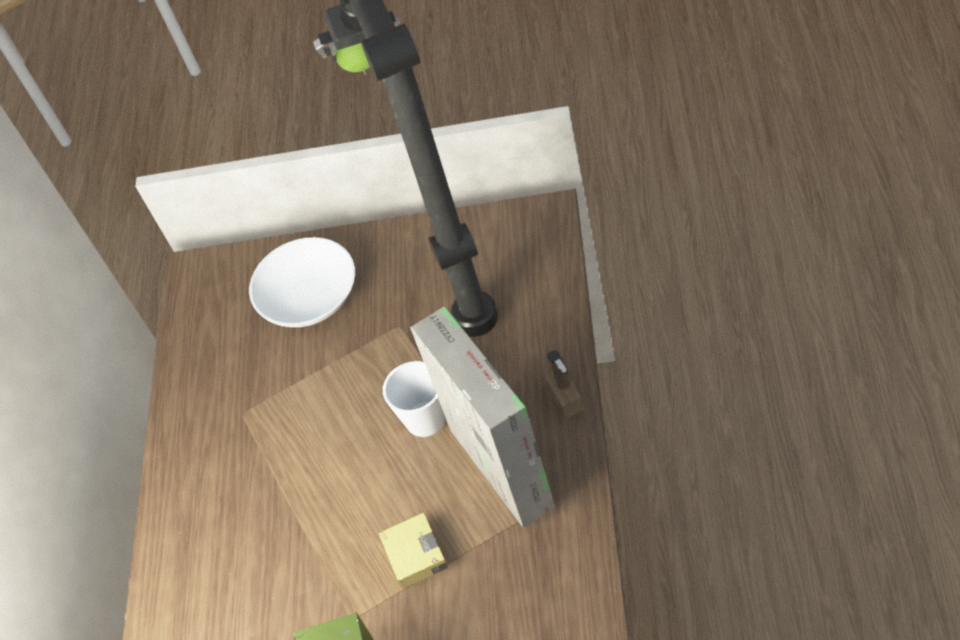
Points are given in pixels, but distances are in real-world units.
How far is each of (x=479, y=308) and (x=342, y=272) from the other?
27.5 centimetres

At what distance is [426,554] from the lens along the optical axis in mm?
1930

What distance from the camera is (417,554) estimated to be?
193.2 centimetres

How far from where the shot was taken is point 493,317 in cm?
215.7

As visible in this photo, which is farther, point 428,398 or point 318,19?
point 318,19

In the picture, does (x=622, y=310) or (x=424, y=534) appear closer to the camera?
(x=424, y=534)

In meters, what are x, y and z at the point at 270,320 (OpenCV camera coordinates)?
(-0.339, 0.001, 2.209)

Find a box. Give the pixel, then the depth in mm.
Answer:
[413, 550], 1937 mm

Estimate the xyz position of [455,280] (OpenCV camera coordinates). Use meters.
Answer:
(-0.037, -0.060, 2.074)

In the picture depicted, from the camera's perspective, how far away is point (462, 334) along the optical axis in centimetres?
182.9

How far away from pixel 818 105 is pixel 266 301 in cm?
149.4

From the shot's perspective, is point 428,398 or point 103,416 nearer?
point 428,398

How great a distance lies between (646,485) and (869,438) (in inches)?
17.17

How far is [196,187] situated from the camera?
233.8 centimetres

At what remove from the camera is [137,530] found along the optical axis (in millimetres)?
2078

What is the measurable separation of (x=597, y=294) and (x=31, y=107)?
1.805 metres

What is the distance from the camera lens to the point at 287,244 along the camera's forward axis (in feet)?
7.538

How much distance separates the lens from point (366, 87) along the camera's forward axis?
3.436 meters
